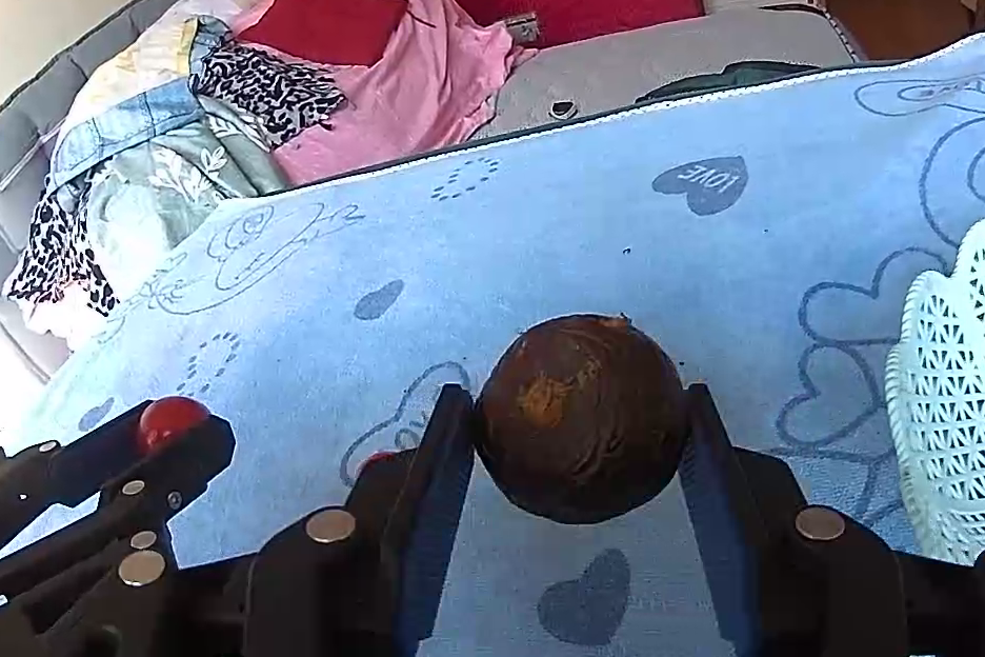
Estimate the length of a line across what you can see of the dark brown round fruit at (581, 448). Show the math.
Real span ≈ 3.7 cm
Endpoints: (581, 315), (581, 522)
Apparent span = 522 - 315 = 207 px
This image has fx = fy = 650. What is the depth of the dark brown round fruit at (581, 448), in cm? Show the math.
Depth = focal length · real span / apparent span = 650 · 3.7 / 207 = 11.6 cm
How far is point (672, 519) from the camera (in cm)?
21.0
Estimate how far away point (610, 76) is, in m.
1.82
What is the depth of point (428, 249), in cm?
43.2
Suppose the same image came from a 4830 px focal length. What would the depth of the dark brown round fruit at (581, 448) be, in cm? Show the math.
Depth = focal length · real span / apparent span = 4830 · 3.7 / 207 = 86.3 cm
